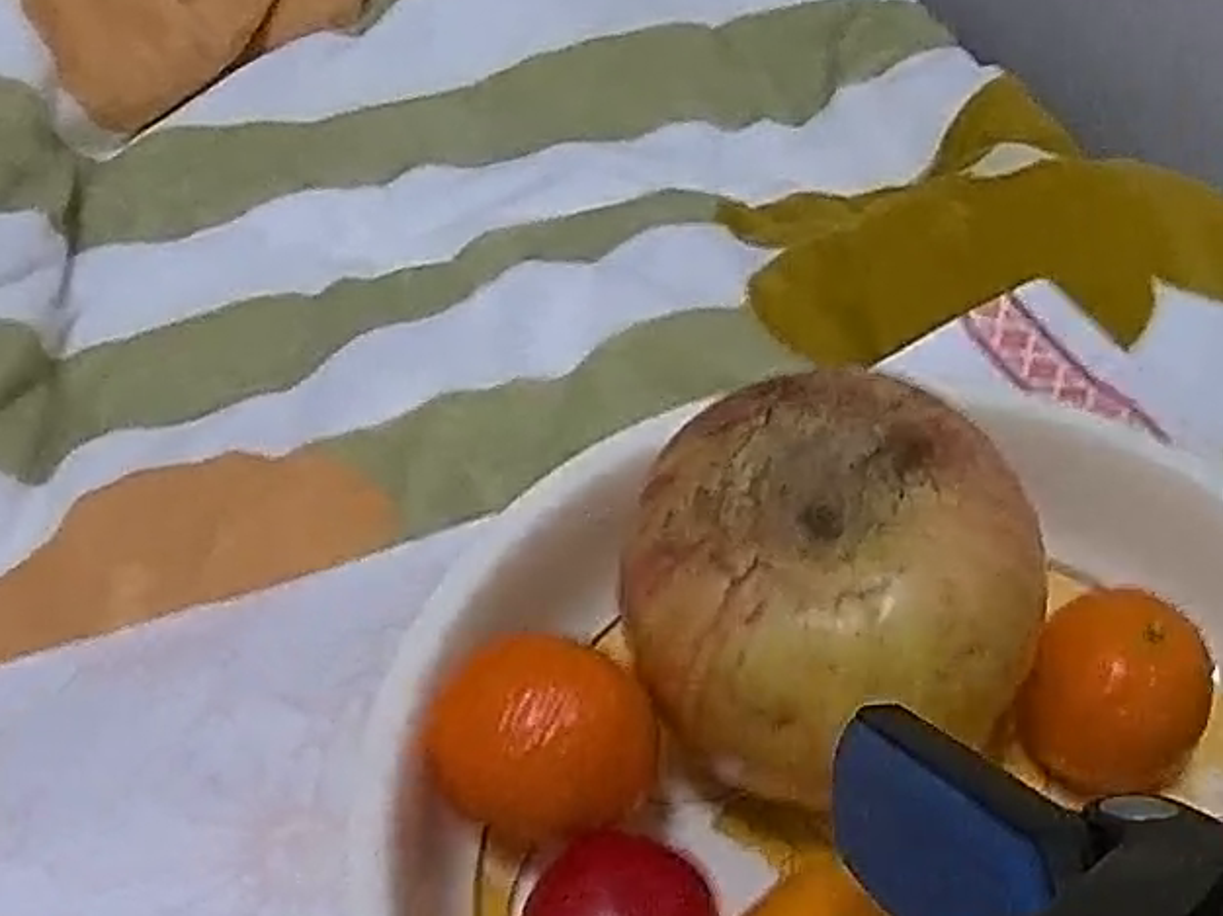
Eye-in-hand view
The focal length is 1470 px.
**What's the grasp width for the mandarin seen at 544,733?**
I'd estimate 37mm.

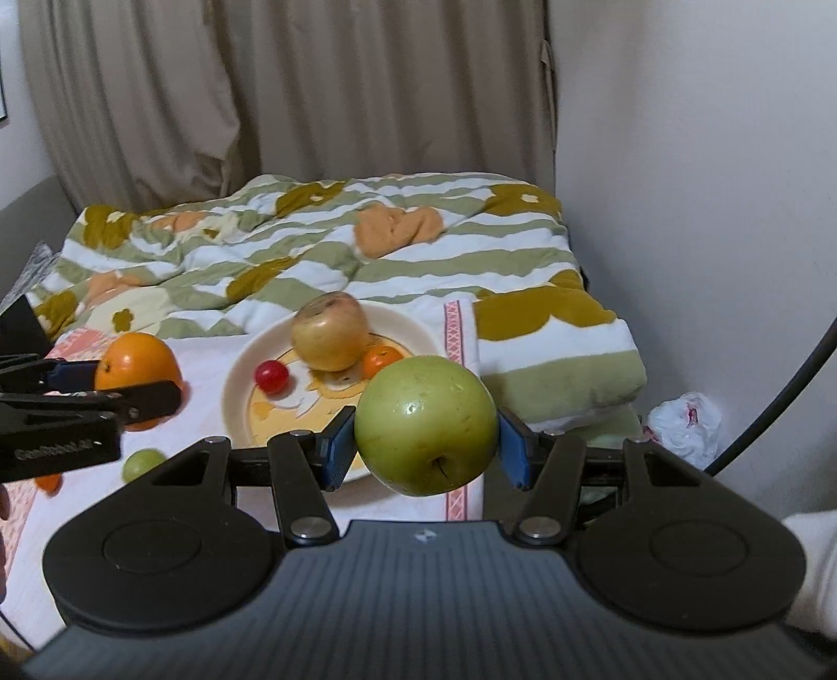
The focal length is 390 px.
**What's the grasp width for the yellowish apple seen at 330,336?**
I'd estimate 68mm.

